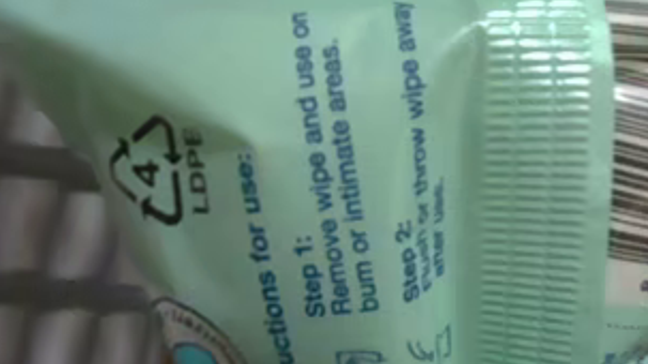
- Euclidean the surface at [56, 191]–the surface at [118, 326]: 5.2 centimeters
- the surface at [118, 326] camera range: 24.6 centimeters
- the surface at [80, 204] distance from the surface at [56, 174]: 1.2 centimeters
